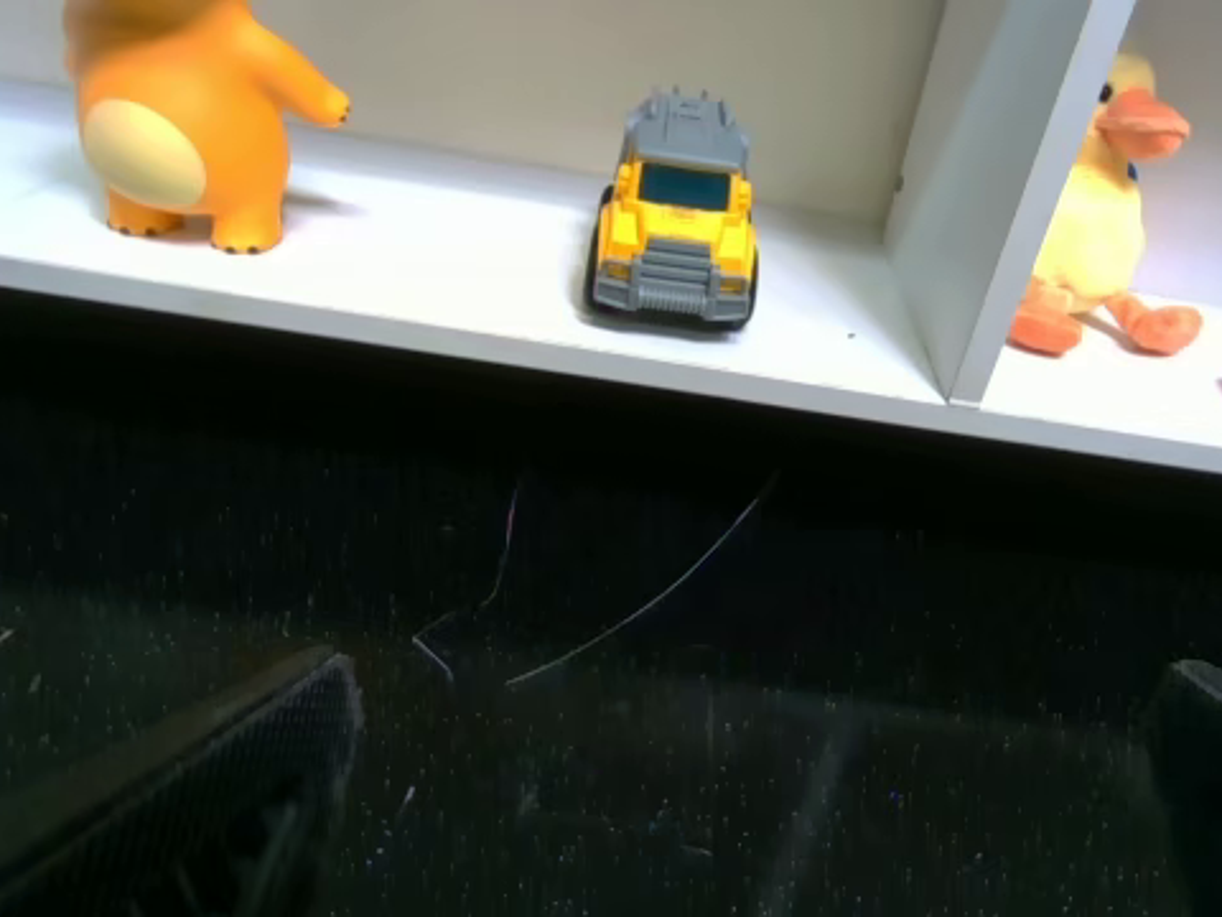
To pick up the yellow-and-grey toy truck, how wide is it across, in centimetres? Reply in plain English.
The real-world width of the yellow-and-grey toy truck is close to 5.8 centimetres.
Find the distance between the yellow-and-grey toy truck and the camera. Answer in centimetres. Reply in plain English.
The yellow-and-grey toy truck sits 30.9 centimetres from the camera.
